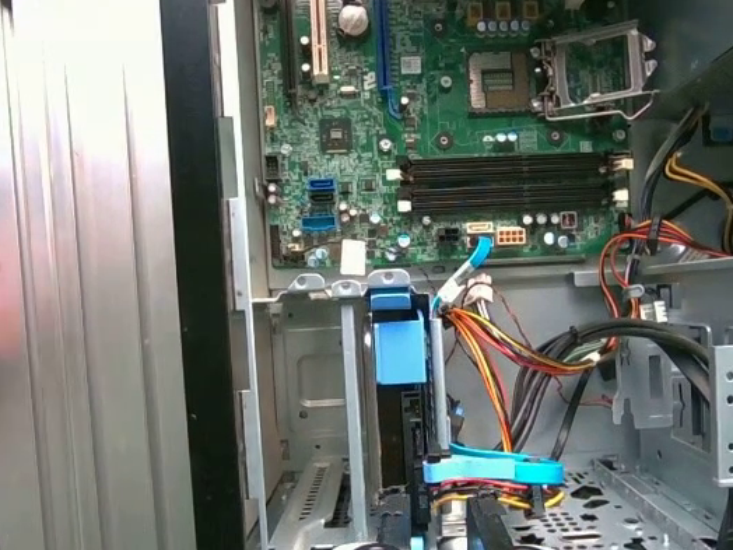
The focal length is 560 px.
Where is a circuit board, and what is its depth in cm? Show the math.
Position in the image: (435, 88)
Edge pixels: (263, 120), (621, 120)
Span in pixels = 621 - 263 = 358 px
True span: about 24.0 cm
Depth = focal length * true span / span in pixels = 560 * 24.0 / 358 = 37.5 cm
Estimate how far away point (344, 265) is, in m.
0.32
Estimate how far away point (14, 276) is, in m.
0.38
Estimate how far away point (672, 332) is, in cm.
29.3
